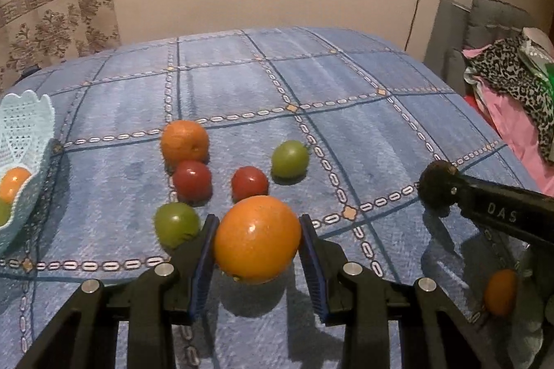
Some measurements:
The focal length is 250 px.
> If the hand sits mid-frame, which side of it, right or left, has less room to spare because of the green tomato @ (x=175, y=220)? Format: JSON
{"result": "left"}
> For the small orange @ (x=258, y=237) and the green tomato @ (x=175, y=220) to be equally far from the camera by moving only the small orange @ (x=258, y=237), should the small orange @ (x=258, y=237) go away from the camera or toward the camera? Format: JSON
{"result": "away from the camera"}
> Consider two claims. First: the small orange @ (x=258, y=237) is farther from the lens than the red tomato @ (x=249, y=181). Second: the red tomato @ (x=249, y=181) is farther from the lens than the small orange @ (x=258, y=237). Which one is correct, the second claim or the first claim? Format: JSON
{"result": "the second claim"}
